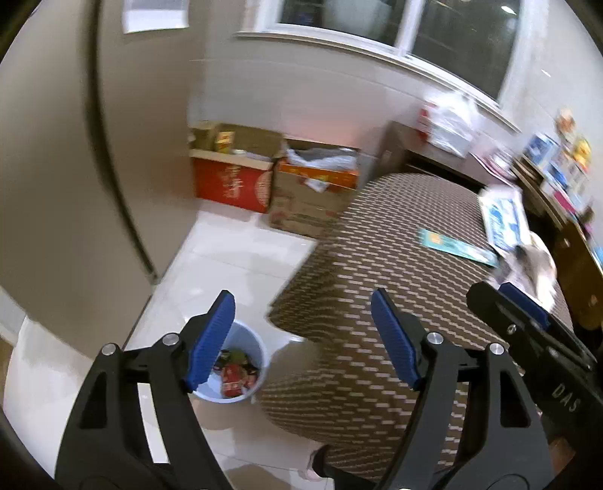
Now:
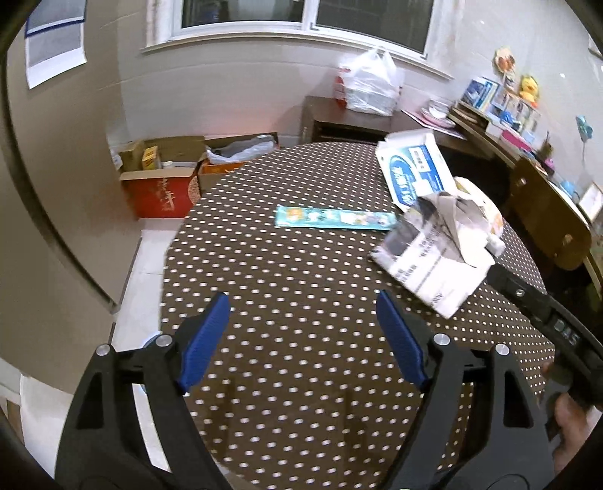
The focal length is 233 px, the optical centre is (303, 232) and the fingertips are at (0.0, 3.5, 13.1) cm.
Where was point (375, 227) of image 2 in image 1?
[485, 261]
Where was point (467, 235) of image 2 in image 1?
[542, 279]
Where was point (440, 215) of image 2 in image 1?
[529, 261]
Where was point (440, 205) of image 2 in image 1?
[530, 254]
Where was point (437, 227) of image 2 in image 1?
[524, 269]
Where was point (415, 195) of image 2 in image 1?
[504, 241]
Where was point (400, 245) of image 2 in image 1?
[503, 280]
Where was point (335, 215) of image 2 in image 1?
[459, 245]
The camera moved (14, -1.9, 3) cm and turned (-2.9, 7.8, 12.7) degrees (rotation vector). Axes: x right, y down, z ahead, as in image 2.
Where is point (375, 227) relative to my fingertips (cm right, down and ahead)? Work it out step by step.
In image 1: (485, 261)
Lens distortion: too large to triangulate
Estimated depth ≈ 25.8 cm
Right of the camera ≈ 8.3 cm
Down from the camera ≈ -0.6 cm
From the fingertips = (right, down, depth) − fingertips = (8.3, -0.6, 25.8) − (0.0, 3.5, 13.1) = (8.3, -4.1, 12.7) cm
Between the fingers? no
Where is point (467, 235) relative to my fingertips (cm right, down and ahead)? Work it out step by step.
In image 1: (542, 279)
Lens distortion: too large to triangulate
Estimated depth ≈ 21.3 cm
Right of the camera ≈ 18.4 cm
Down from the camera ≈ 0.4 cm
From the fingertips = (right, down, depth) − fingertips = (18.4, 0.4, 21.3) − (0.0, 3.5, 13.1) = (18.4, -3.1, 8.2) cm
Between the fingers? no
